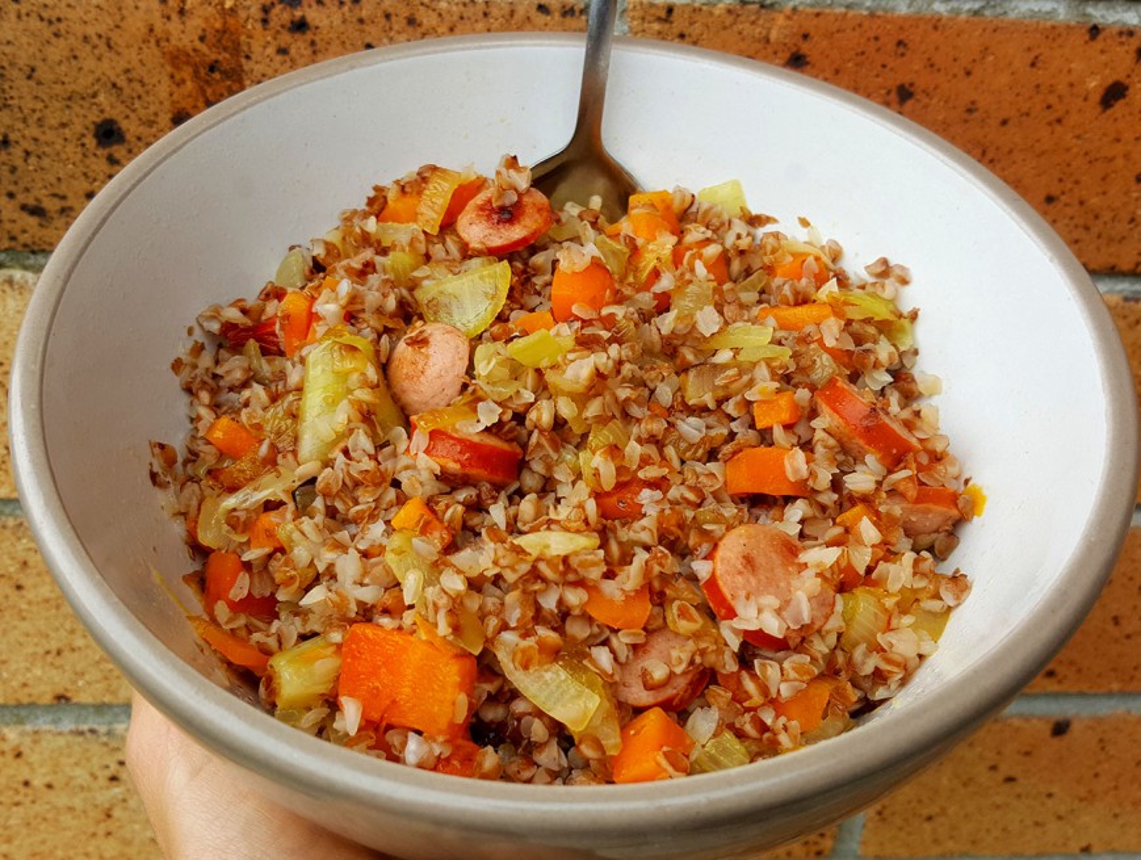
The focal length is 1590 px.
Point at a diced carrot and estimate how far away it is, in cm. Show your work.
Position in the image: (406, 680)
Edges: (342, 651), (469, 708)
Apparent size = √((469 − 342)² + (708 − 651)²) = 139 px
Real size ≈ 2.1 cm
Depth = focal length × real size ÷ apparent size = 1590 × 2.1 ÷ 139 = 24.0 cm
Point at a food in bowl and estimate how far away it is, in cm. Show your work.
Position in the image: (567, 486)
Edges: (160, 460), (974, 512)
Apparent size = √((974 − 160)² + (512 − 460)²) = 816 px
Real size ≈ 13.4 cm
Depth = focal length × real size ÷ apparent size = 1590 × 13.4 ÷ 816 = 26.1 cm
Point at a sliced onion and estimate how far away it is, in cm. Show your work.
Position in the image: (550, 688)
Edges: (491, 649), (600, 738)
Apparent size = √((600 − 491)² + (738 − 649)²) = 141 px
Real size ≈ 2.1 cm
Depth = focal length × real size ÷ apparent size = 1590 × 2.1 ÷ 141 = 23.7 cm
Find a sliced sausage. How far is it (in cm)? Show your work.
Position in the image: (762, 575)
Edges: (714, 552), (831, 608)
Apparent size = √((831 − 714)² + (608 − 552)²) = 130 px
Real size ≈ 2.0 cm
Depth = focal length × real size ÷ apparent size = 1590 × 2.0 ÷ 130 = 24.5 cm
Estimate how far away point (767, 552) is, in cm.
25.1
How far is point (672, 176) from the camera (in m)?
0.30
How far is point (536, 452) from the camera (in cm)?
26.5
